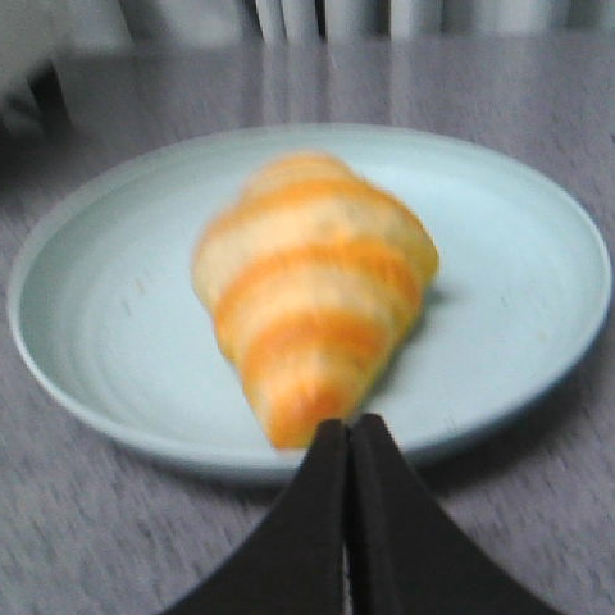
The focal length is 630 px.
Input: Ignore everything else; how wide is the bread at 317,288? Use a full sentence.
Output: A gripper closing on the bread at 317,288 needs an opening of about 7.5 cm.
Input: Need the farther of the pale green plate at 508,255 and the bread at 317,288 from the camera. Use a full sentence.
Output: Between the bread at 317,288 and the pale green plate at 508,255, the one that lies farther from the camera is the pale green plate.
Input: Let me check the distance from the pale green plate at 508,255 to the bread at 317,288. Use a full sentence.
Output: Measured in 3D, the distance from the pale green plate at 508,255 to the bread at 317,288 is 10.1 cm.
